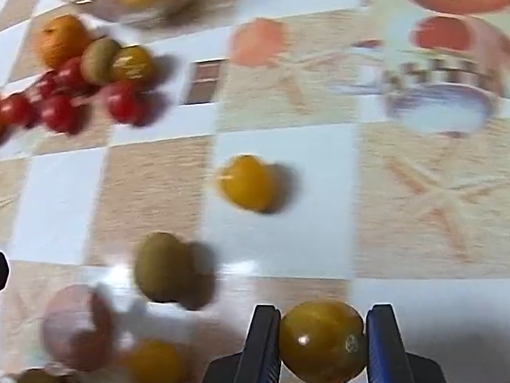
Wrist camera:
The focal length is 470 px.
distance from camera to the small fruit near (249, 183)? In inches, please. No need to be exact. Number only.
7
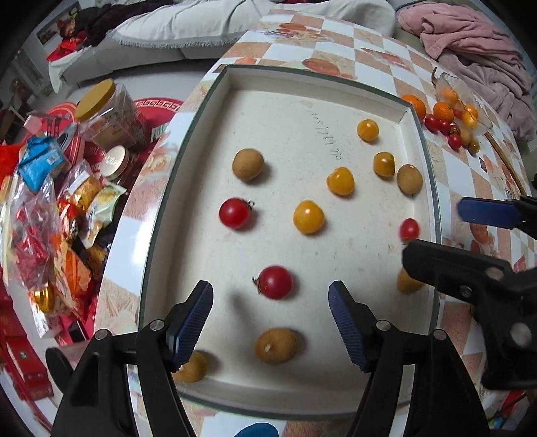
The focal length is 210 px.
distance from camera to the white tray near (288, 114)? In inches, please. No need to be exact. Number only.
7
